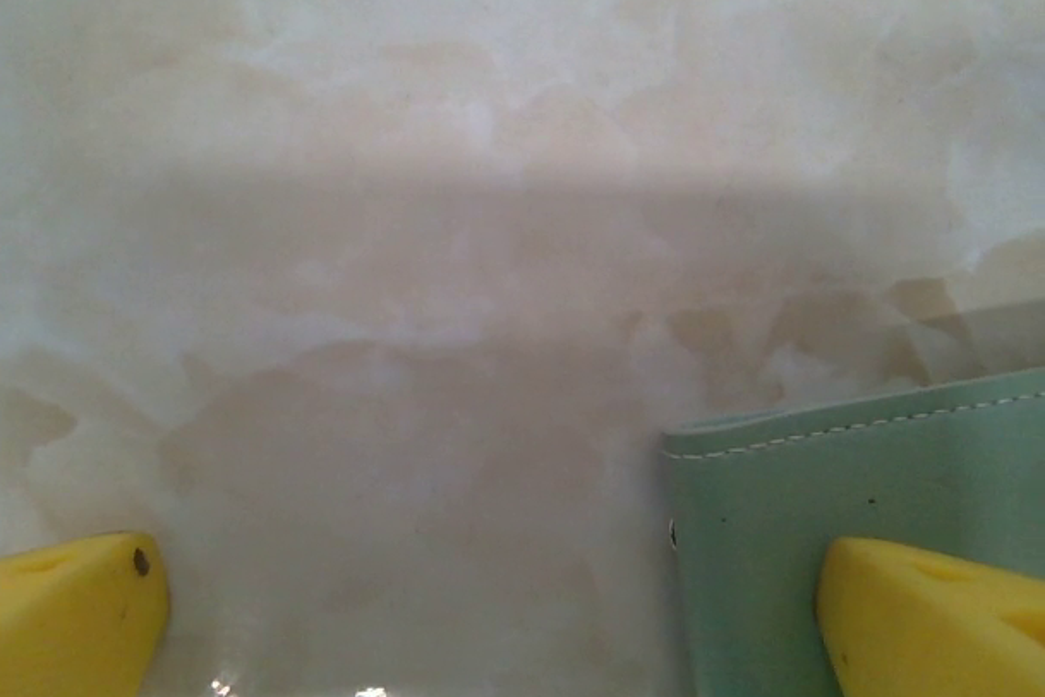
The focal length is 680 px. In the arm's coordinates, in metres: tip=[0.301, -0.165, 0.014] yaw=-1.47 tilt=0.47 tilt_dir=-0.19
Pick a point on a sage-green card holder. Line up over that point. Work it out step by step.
Sage-green card holder: pixel (936, 469)
Where the gripper would land: (485, 555)
Gap right in the picture ≈ 0.061 m
Gap up in the picture ≈ 0.014 m
Picture right, in the arm's axes = (cos(yaw), sin(yaw)) = (cos(-1.47), sin(-1.47)) = (0.101, -0.995)
Picture up, in the arm's axes = (-sin(yaw), cos(yaw)) = (0.995, 0.101)
Move = gap right × picture right + gap up × picture up = 0.061 × (0.101, -0.995) + 0.014 × (0.995, 0.101) = (0.020, -0.059) m
Target = tip + move = (0.301, -0.165) + (0.020, -0.059) = (0.321, -0.224) m
Distance to move = √(0.020² + (-0.059)²) = 0.062 m
Already lined up (within 0.02 m)? 0.062 ≥ 0.02, so no
